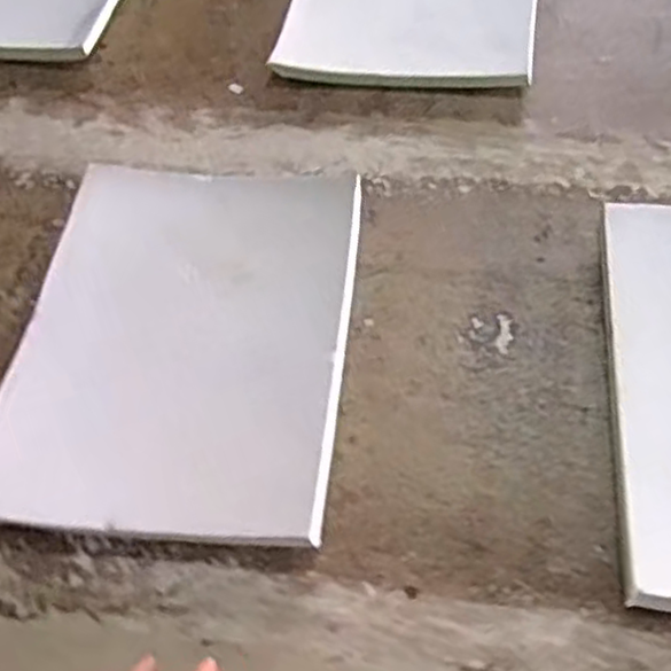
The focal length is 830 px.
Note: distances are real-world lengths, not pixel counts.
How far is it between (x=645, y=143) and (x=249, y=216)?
30.5cm

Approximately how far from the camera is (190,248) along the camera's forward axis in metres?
0.57

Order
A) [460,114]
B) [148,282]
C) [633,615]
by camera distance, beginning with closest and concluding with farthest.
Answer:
[633,615] → [148,282] → [460,114]

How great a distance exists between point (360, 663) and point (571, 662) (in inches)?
4.20

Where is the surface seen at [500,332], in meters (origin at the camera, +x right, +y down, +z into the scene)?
(0.107, -0.002, 0.536)

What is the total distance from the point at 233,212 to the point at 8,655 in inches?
12.18

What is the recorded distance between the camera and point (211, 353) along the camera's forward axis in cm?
52.4

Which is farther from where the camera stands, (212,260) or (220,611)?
(212,260)

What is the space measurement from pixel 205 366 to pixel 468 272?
187 millimetres

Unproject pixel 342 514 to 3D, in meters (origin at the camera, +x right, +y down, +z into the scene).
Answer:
(0.004, 0.101, 0.479)

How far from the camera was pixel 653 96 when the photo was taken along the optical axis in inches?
25.26

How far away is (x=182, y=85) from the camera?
2.266ft

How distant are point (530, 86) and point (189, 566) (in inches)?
17.50

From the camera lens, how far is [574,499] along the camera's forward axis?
475 millimetres

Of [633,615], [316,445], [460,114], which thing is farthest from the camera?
[460,114]

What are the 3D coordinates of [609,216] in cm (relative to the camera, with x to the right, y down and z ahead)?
(18.9, -8.2, 56.5)

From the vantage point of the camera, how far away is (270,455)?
482 mm

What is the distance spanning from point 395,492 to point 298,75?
36.2 centimetres

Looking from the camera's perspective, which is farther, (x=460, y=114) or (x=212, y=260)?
(x=460, y=114)

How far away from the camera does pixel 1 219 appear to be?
0.62 meters

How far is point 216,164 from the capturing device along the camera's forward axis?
0.64m

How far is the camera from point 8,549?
479 mm

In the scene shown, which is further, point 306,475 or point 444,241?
point 444,241
